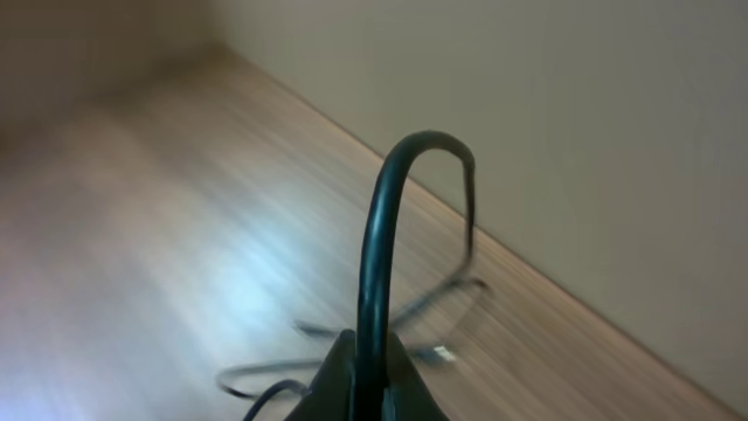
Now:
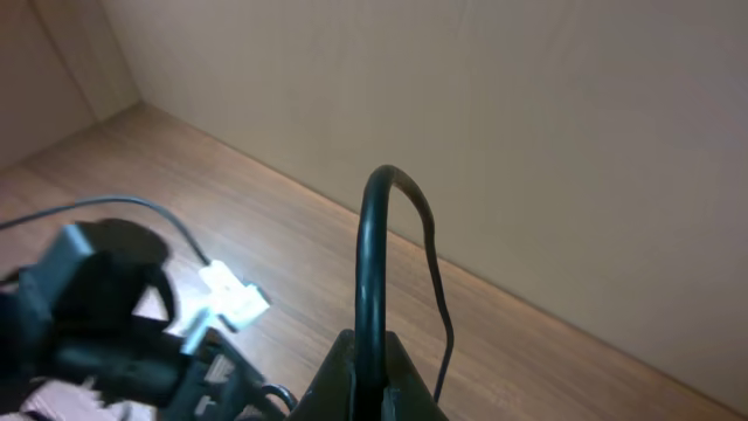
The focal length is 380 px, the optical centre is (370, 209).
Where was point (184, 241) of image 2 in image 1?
[233, 201]
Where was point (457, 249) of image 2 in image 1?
[555, 261]
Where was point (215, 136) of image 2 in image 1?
[286, 86]
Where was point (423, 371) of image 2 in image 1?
[484, 413]
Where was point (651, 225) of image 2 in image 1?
out of view
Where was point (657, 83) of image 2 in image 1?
out of view
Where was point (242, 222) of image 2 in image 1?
[298, 187]
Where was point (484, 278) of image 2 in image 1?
[586, 305]
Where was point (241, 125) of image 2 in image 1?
[312, 75]
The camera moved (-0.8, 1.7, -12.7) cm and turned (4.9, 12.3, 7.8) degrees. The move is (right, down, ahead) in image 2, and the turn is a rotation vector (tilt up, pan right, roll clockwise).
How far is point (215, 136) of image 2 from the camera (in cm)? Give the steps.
Same point in image 1: (286, 86)
Lens distortion: small
With the camera's turn undone = (286, 86) rotated by (-4.9, -12.3, -7.8) degrees = (183, 132)
Parallax in x = 183 - 215 = -32 px
Pixels from centre = 183 - 370 = -187 px
Depth = (focal length · move right - pixels from centre · move ahead) / parallax = (380 · (-0.8) - (-187) · (-12.7)) / (-32) = (-304 - 2374.9) / (-32) = -2678.9 / (-32) = 83.7 cm
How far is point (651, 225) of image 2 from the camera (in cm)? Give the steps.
Same point in image 1: out of view, so can't triangulate
Estimated depth ≈ 44.1 cm
